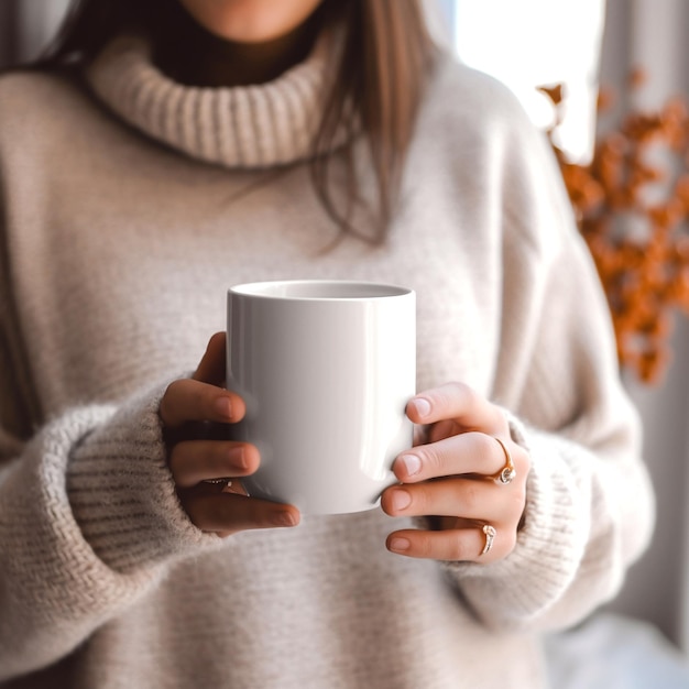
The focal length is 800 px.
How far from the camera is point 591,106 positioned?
1502mm

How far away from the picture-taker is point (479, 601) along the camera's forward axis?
82 centimetres

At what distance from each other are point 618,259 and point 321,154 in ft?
2.12

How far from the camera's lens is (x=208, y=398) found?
509mm

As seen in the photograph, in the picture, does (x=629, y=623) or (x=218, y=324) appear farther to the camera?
(x=629, y=623)

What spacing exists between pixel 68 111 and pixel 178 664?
640mm

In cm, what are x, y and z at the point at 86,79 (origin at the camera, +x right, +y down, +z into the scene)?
(-32, -32, 98)

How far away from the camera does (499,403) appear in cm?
94

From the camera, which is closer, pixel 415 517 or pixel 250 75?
pixel 415 517

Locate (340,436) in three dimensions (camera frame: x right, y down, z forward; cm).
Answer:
(0, 6, 49)

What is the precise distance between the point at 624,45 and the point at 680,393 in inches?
25.7

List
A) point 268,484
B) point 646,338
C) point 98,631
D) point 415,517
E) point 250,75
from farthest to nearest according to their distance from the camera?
1. point 646,338
2. point 250,75
3. point 98,631
4. point 415,517
5. point 268,484

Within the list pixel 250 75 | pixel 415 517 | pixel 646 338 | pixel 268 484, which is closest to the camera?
pixel 268 484

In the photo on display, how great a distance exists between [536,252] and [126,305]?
0.46 meters

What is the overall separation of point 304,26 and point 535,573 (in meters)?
0.71

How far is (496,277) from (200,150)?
1.19ft

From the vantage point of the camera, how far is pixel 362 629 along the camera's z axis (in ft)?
2.68

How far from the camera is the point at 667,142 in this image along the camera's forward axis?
133 cm

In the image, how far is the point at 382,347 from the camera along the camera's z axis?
49 centimetres

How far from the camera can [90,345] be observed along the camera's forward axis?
840 mm

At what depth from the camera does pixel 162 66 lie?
1008 mm

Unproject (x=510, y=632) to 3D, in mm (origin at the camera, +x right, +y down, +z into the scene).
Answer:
(180, 312, 866)
